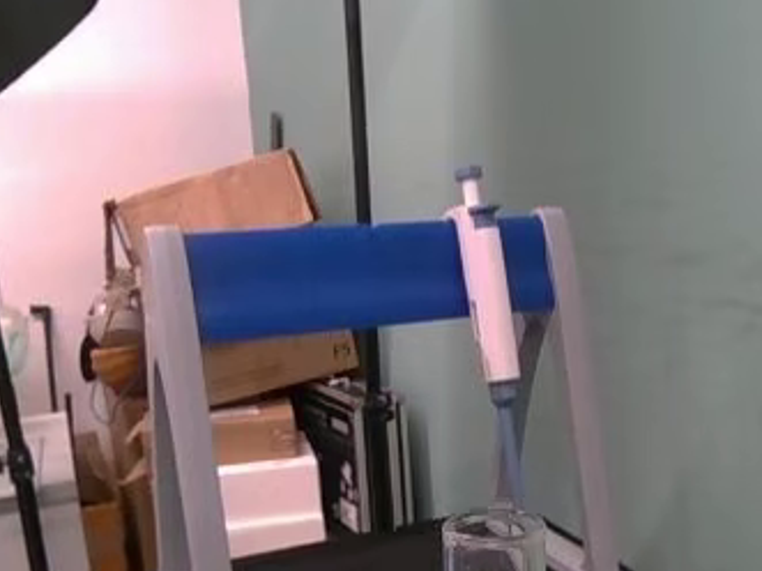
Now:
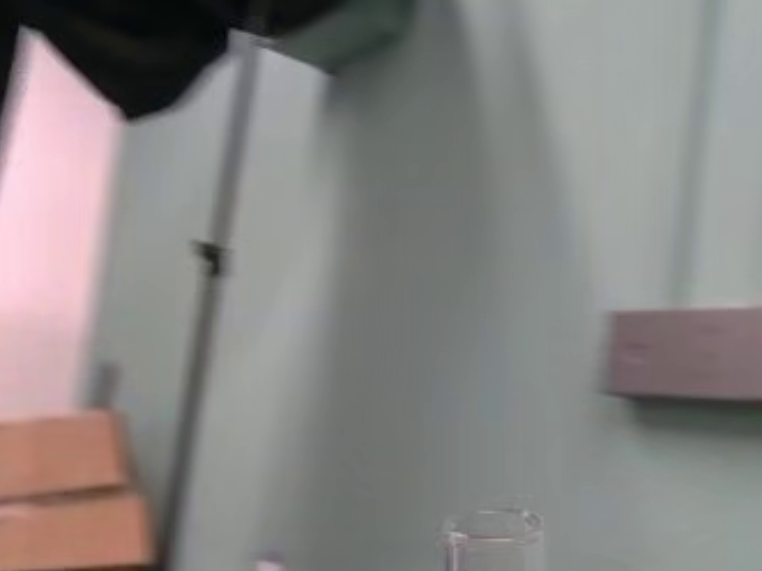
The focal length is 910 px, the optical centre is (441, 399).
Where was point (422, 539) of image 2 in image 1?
[633, 190]
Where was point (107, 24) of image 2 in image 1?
out of view
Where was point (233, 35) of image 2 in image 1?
out of view
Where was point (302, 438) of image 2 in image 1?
[482, 122]
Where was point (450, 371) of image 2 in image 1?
out of view
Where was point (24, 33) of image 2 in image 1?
out of view
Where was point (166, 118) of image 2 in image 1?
out of view
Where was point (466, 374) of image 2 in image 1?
out of view
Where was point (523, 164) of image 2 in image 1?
out of view
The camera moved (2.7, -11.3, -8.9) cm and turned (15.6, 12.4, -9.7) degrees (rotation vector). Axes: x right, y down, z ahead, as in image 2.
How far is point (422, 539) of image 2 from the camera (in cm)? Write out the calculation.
In image 1: (633, 190)
Lens distortion: small
Corrected for the turn = (633, 190) rotated by (-15.6, -12.4, 9.7) degrees = (441, 460)
Parallax in y = 460 - 539 = -79 px
Pixels from centre = 460 - 399 = 61 px
Depth = (focal length · move down - pixels from centre · move ahead) / parallax = (910 · (-11.3) - 61 · (-8.9)) / (-79) = (-10283 - (-542.9)) / (-79) = -9740.1 / (-79) = 123.3 cm
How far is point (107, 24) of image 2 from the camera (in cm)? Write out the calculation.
In image 1: out of view, so can't triangulate
Depth ≈ 115.3 cm
